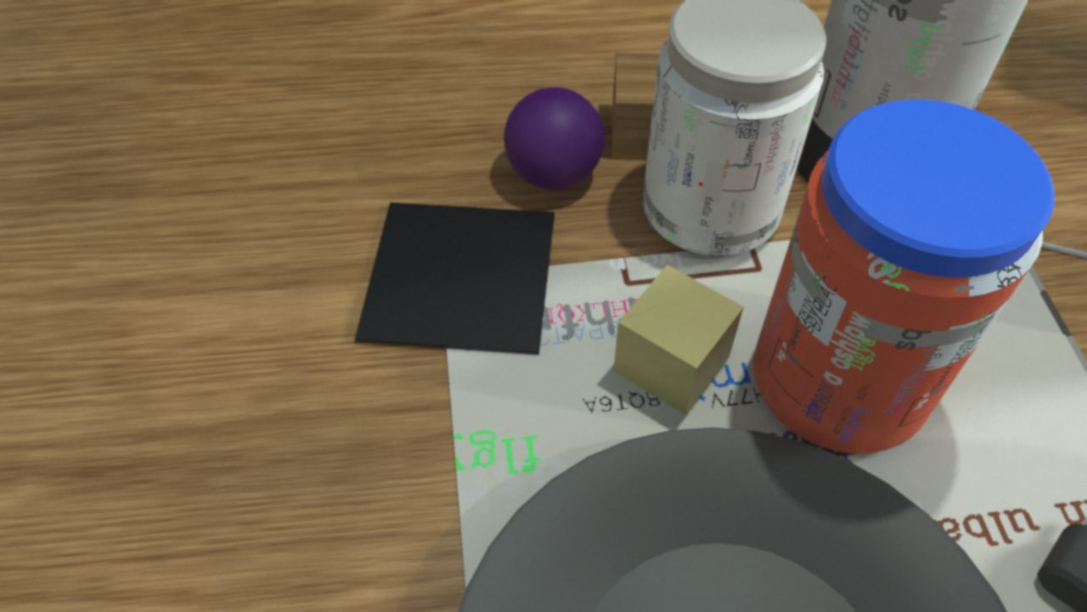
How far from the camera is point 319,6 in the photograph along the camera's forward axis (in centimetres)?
63.1

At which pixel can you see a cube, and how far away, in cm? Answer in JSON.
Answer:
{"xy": [676, 338], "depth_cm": 41.1}

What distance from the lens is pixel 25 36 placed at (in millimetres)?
614

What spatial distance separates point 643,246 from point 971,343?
189mm

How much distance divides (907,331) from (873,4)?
175mm

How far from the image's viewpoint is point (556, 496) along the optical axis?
392 millimetres

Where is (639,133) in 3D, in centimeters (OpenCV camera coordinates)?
(5.5, -9.9, 52.2)

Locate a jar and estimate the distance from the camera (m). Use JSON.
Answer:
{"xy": [730, 120], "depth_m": 0.411}

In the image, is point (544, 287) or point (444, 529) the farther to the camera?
point (544, 287)

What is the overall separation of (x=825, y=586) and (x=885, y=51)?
0.25 m

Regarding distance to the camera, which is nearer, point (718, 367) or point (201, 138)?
point (718, 367)

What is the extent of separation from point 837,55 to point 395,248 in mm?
252

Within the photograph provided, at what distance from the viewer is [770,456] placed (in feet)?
1.32

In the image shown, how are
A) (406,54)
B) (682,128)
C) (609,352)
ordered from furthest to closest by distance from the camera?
(406,54), (609,352), (682,128)

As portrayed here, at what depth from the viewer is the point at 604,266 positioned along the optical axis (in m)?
0.49

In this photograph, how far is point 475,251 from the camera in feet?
1.62

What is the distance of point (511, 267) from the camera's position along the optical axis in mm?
486

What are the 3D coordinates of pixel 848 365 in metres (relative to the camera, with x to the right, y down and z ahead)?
(0.124, 0.024, 0.367)

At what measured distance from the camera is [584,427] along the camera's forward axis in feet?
1.42
